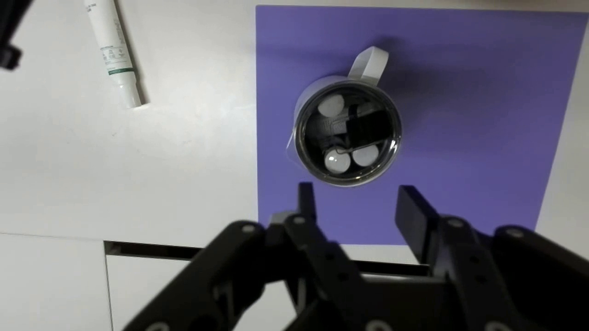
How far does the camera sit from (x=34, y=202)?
38.9 cm

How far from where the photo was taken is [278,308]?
438mm

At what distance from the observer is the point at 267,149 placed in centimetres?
37.1

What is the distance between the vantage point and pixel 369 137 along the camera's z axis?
0.27m

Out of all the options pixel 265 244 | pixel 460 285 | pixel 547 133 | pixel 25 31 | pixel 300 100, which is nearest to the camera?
pixel 460 285

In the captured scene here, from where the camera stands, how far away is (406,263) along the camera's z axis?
41.9cm

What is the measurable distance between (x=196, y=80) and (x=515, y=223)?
399mm

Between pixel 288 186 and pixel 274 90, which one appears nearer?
pixel 274 90

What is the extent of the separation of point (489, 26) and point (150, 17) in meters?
0.33

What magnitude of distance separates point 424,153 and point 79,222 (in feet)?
1.33

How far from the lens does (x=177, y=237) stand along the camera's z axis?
40.4 cm

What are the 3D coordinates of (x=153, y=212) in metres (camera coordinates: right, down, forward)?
(-0.166, 0.052, 0.394)

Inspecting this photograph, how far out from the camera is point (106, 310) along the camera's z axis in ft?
1.43

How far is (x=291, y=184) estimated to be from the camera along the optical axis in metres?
0.38

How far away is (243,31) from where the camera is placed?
334 millimetres

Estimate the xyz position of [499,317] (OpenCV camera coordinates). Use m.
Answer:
(0.044, 0.032, 0.073)

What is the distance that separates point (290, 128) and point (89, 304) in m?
0.34

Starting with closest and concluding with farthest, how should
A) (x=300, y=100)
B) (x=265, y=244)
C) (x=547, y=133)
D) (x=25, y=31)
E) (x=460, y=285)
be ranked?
1. (x=460, y=285)
2. (x=265, y=244)
3. (x=300, y=100)
4. (x=25, y=31)
5. (x=547, y=133)

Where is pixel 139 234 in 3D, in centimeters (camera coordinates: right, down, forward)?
(-18.7, 8.0, 40.3)

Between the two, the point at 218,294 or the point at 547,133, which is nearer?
the point at 218,294

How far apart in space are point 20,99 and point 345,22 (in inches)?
13.55

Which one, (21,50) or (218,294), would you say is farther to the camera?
(21,50)

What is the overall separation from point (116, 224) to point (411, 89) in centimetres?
36.6
